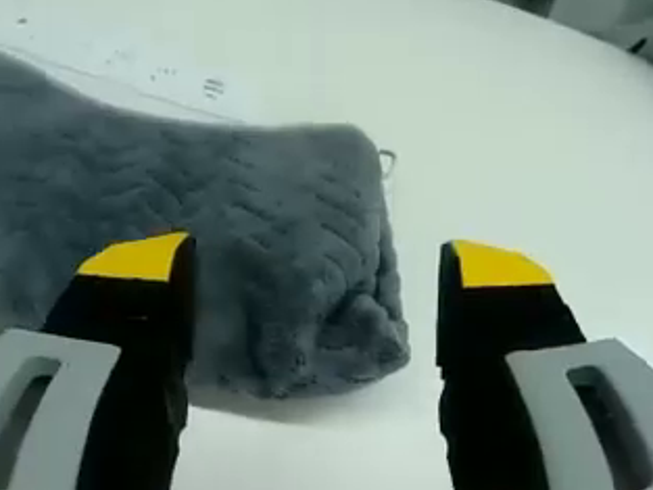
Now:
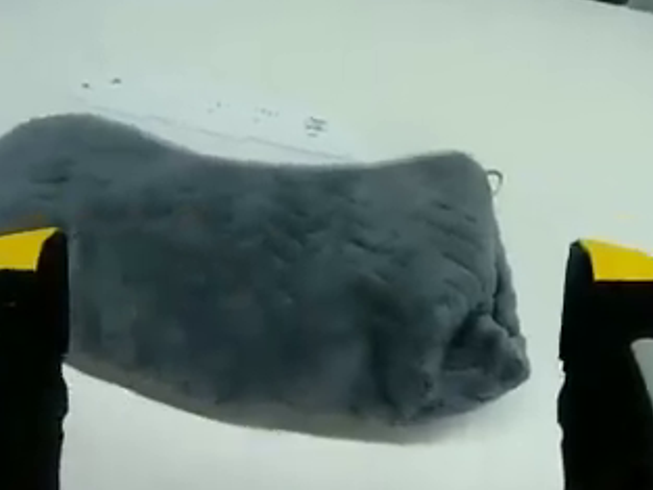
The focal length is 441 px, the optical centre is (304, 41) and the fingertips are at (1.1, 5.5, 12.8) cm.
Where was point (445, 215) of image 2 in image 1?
[332, 189]
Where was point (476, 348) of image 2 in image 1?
[352, 327]
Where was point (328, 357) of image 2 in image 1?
[200, 322]
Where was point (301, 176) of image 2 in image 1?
[189, 134]
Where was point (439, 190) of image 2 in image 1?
[329, 164]
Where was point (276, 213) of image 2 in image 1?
[160, 170]
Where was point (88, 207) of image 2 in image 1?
out of view
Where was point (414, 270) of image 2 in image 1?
[294, 239]
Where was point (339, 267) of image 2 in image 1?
[217, 230]
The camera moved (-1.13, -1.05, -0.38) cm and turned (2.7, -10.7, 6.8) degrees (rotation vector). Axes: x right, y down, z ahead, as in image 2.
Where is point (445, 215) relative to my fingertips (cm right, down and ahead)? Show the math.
Same point in image 1: (332, 189)
Lens distortion: too large to triangulate
Depth ~ 22.0 cm
Right of the camera ~ 7.7 cm
Down from the camera ~ 9.6 cm
Offset = (right, down, depth) - fingertips = (7.7, 9.6, 22.0) - (1.1, 5.5, 12.8) = (6.6, 4.1, 9.2) cm
Would closing now pinch that exact spot? no
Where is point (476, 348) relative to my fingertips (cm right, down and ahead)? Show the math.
Same point in image 1: (352, 327)
Lens distortion: too large to triangulate
Depth ~ 14.9 cm
Right of the camera ~ 7.6 cm
Down from the camera ~ 13.5 cm
Offset = (right, down, depth) - fingertips = (7.6, 13.5, 14.9) - (1.1, 5.5, 12.8) = (6.5, 8.0, 2.1) cm
Would closing now pinch that exact spot? no
